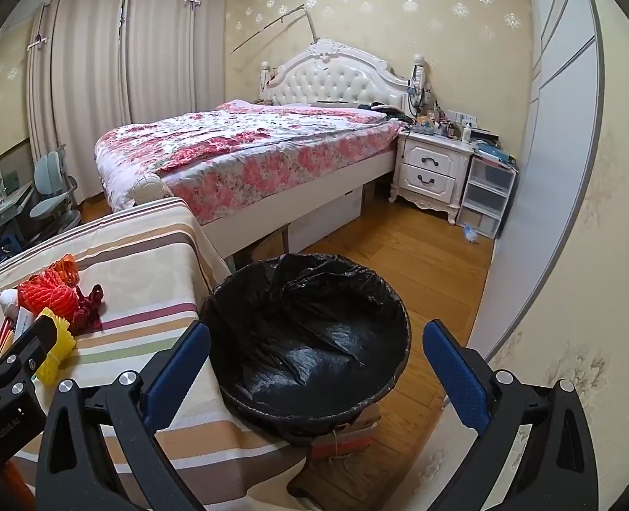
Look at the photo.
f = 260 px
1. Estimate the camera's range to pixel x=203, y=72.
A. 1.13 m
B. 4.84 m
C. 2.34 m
C.
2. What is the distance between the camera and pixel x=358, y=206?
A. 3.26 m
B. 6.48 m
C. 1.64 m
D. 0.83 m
C.
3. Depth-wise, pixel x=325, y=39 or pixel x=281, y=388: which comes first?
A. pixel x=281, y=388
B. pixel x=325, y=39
A.
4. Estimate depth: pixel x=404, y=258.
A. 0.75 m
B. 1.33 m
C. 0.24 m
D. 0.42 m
B.
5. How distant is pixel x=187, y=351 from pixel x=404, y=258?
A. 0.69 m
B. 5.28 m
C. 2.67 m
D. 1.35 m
D.
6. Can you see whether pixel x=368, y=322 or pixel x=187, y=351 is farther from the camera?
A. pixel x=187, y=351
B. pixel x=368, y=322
B.
